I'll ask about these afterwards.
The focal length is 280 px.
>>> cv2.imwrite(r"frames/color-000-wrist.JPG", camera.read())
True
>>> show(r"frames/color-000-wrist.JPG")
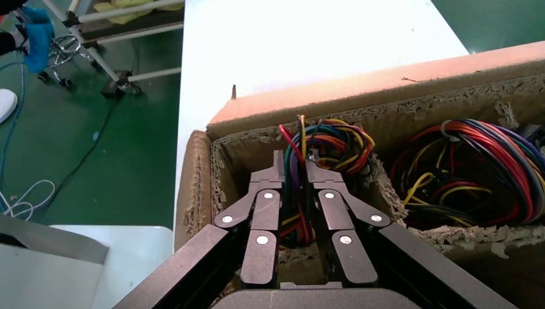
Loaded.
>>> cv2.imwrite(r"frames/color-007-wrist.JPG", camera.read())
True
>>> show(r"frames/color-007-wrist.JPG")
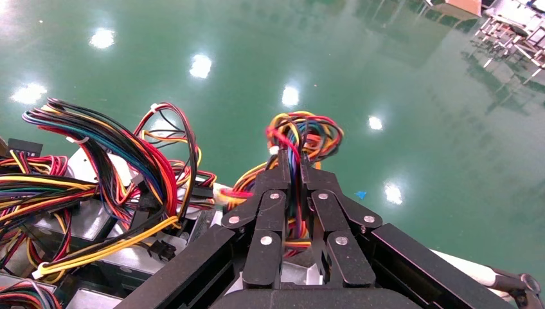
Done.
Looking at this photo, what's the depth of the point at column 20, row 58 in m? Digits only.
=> 1.55
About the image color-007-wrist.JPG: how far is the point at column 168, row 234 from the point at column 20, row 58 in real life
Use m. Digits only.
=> 1.96
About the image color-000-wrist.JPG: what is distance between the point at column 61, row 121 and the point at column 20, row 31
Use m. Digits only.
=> 0.56
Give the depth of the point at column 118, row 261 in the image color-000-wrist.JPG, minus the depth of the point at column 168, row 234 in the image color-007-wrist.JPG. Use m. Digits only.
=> 0.66
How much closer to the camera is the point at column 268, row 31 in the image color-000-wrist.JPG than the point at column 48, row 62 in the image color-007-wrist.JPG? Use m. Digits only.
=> 0.94
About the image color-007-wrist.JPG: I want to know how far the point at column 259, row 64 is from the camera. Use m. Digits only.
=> 2.31
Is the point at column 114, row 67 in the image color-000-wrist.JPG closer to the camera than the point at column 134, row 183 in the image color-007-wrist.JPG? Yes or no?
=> no
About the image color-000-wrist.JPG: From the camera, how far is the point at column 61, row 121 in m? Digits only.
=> 1.65
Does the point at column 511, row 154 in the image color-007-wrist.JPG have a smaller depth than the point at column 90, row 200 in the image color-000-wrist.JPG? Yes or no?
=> no
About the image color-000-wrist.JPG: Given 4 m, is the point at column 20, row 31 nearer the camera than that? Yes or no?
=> yes
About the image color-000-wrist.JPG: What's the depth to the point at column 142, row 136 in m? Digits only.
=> 1.50
